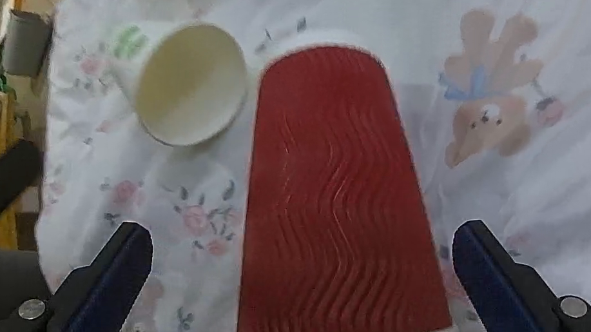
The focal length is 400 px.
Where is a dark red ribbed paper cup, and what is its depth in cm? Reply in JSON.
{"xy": [341, 271], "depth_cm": 11.7}
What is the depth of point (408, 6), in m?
0.20
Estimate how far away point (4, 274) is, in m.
0.28
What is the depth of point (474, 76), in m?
0.18
